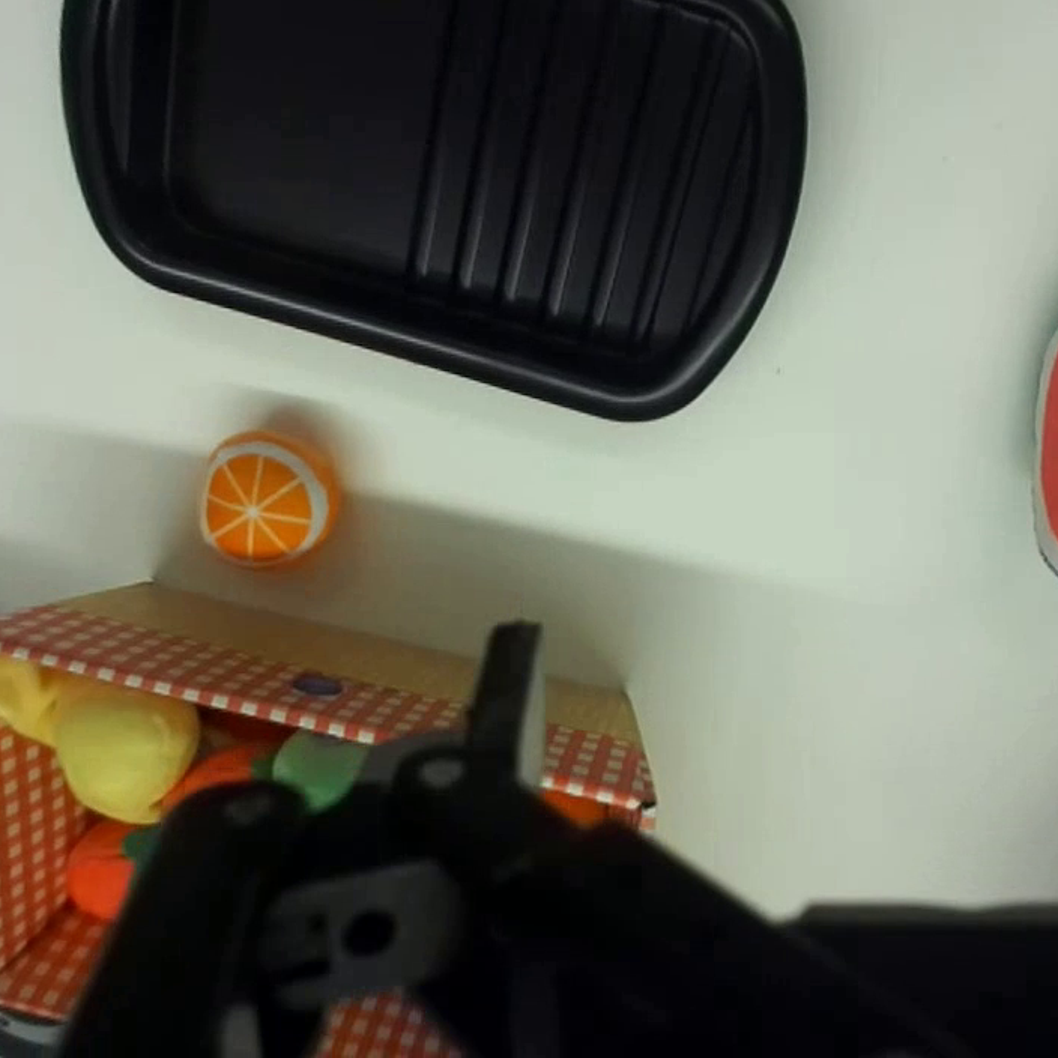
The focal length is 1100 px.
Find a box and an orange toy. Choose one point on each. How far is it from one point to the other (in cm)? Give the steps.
Box: at (227, 657), depth ≈ 41.8 cm
Orange toy: at (266, 514), depth ≈ 42.0 cm
Offset in the image plane ≈ 5.6 cm
Depth offset = 42.0 - 41.8 = 0.2 cm
Distance = √(offset in the image plane² + depth offset²) = √(5.6² + 0.2²) = 5.6 cm
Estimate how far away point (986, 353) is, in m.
0.39
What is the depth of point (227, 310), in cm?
43.5
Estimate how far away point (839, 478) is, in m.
0.42
